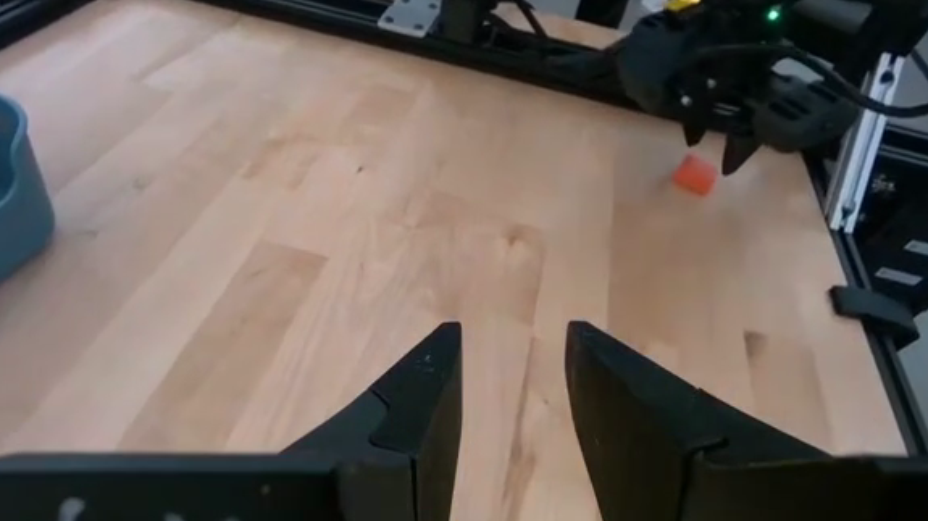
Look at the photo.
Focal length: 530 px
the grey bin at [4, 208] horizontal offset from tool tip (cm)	25.1 to the left
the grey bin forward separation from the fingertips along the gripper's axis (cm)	16.7
